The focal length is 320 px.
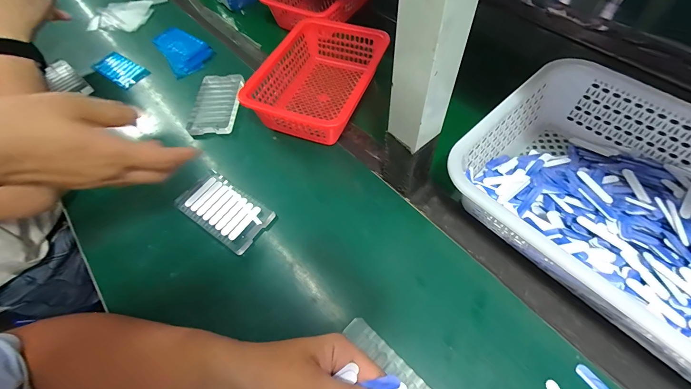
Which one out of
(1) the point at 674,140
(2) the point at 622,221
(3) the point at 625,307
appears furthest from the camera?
(1) the point at 674,140

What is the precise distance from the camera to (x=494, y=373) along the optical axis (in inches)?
11.96

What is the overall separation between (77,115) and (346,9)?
50.7cm

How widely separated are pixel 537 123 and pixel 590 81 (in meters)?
0.074

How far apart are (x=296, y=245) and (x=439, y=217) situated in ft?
0.584

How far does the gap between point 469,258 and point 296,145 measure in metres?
0.278

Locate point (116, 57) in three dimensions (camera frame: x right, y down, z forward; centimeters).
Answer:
(-41.9, -25.0, 58.8)

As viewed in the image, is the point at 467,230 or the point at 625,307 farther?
the point at 467,230

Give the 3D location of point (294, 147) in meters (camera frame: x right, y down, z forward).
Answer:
(-0.075, -0.070, 0.471)

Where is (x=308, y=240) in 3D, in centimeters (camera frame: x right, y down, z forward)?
(-4.6, 5.7, 39.1)

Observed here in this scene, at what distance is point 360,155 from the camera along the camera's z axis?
1.473 ft

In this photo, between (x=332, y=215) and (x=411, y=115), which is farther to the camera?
(x=332, y=215)

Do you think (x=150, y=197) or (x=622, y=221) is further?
(x=150, y=197)

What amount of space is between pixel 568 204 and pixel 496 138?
11.0 centimetres

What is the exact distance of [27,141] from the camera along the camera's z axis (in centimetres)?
20.9

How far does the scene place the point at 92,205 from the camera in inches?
17.76

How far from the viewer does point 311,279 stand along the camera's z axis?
36.5 cm

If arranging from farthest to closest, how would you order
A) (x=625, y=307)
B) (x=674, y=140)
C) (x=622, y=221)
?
(x=674, y=140), (x=622, y=221), (x=625, y=307)

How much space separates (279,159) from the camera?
18.31 inches

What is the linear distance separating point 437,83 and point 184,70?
507 mm

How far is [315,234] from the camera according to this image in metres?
0.395

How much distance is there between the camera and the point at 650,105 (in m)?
0.376

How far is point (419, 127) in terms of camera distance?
0.980 ft
